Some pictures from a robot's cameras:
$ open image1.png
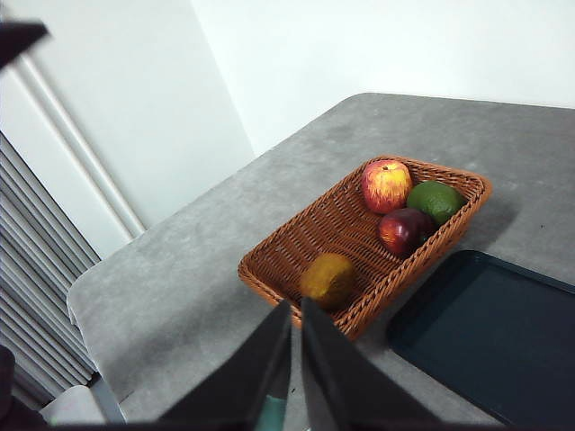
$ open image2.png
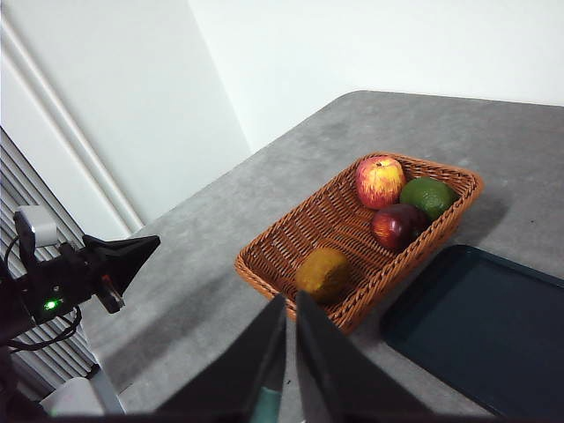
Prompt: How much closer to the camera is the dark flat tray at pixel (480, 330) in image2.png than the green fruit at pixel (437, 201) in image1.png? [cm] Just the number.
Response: 9.0

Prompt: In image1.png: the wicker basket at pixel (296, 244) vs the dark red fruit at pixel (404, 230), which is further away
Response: wicker basket

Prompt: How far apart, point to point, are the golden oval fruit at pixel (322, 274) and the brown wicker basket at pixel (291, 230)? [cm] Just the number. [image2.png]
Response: 10.9

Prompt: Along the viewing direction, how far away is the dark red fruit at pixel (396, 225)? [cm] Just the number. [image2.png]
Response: 47.2

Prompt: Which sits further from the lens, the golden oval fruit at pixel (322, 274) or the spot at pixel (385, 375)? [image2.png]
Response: golden oval fruit at pixel (322, 274)

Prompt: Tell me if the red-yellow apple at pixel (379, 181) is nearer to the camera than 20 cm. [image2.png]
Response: no

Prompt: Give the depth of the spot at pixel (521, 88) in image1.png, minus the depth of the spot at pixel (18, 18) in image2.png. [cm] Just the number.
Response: -38.0

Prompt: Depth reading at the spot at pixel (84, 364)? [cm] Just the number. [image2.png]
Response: 156.4

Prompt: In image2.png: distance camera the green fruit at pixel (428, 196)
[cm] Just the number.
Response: 49.1

